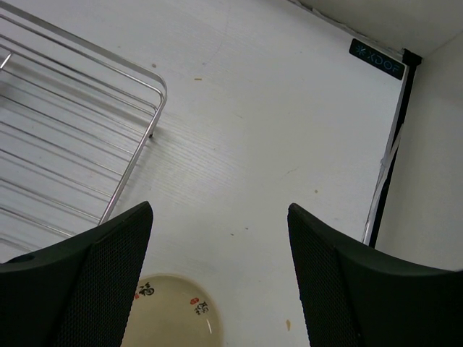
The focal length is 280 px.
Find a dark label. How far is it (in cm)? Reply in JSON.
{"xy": [364, 52], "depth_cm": 49.2}
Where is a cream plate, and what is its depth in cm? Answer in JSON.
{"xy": [174, 314], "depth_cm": 35.8}
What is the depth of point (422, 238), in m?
0.381
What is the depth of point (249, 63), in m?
0.444
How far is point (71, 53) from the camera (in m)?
0.391
